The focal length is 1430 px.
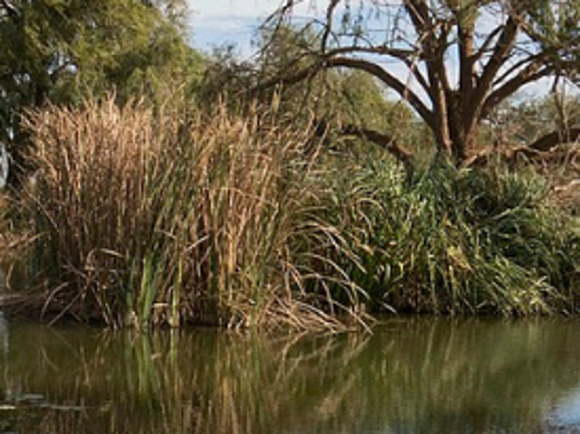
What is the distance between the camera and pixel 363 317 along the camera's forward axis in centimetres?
752

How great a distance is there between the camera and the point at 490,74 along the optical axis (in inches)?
376

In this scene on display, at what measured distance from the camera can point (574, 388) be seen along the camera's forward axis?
5586mm

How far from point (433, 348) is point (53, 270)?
211 centimetres

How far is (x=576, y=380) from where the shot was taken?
583cm

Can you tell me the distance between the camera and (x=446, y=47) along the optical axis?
9542mm

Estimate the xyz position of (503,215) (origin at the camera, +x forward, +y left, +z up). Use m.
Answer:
(8.28, -1.14, 0.00)

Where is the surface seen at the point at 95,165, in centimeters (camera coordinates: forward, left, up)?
(698, 93, 25)

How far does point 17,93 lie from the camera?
16.0 meters

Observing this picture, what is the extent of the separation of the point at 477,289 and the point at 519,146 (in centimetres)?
156

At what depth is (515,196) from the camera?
8.47 m

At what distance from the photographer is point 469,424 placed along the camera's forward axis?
466cm

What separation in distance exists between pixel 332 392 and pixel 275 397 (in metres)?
0.25

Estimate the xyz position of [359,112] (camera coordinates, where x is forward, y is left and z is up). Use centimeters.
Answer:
(1033, -47, 73)

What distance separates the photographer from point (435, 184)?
8.27 m

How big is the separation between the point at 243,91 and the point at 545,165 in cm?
197
